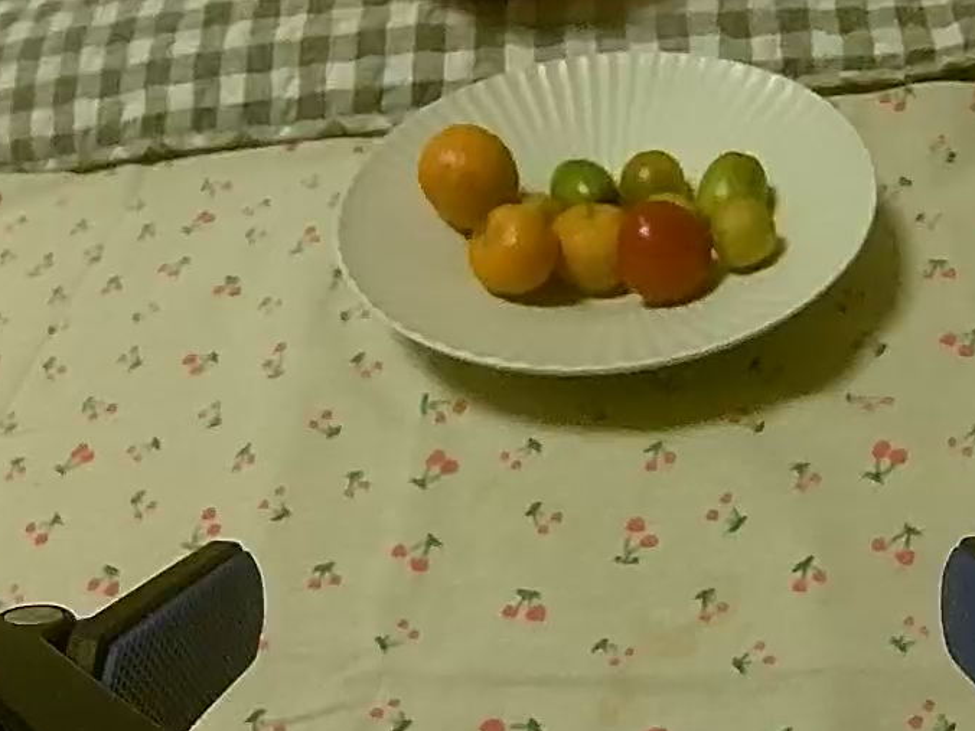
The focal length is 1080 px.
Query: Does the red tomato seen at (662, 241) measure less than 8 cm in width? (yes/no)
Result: Yes.
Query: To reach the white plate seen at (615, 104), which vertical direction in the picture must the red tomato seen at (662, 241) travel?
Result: up
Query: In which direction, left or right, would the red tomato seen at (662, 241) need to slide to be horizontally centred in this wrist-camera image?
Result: left
